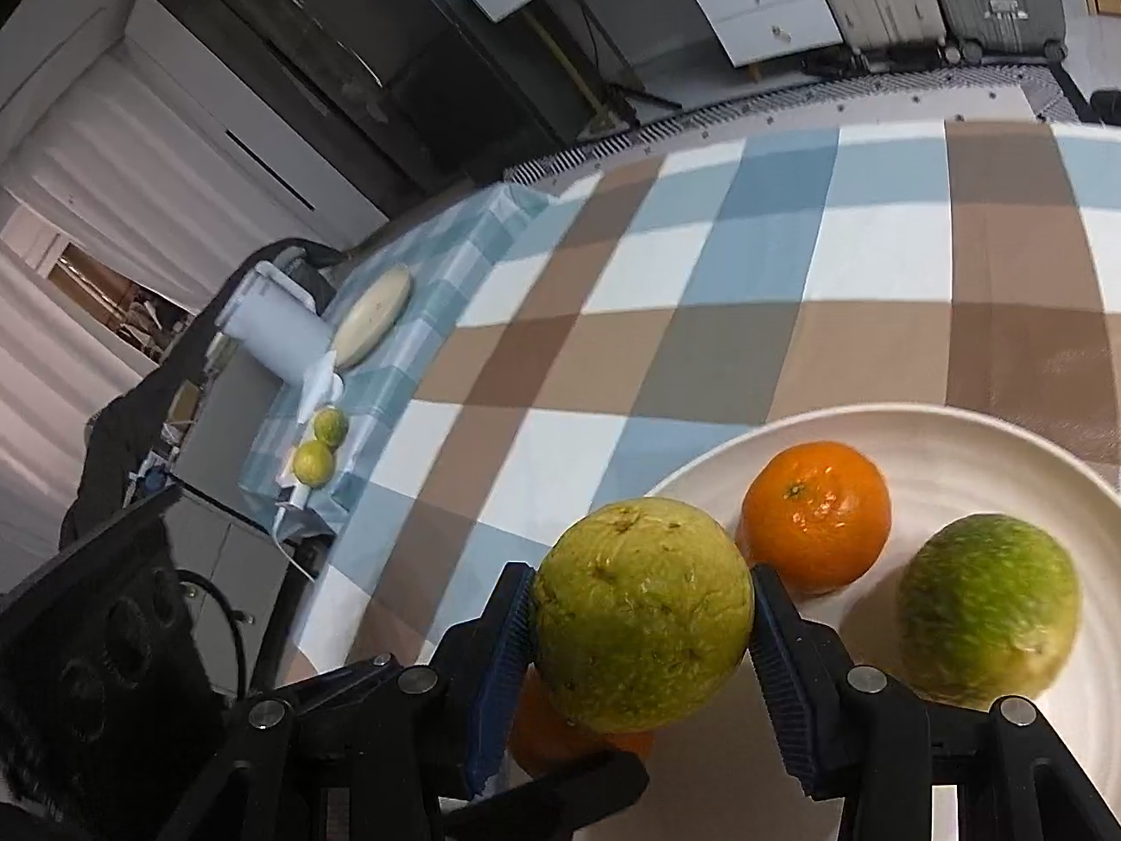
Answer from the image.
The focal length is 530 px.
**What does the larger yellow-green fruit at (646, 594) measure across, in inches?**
1.6 inches

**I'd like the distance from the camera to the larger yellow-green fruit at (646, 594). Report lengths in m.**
0.089 meters

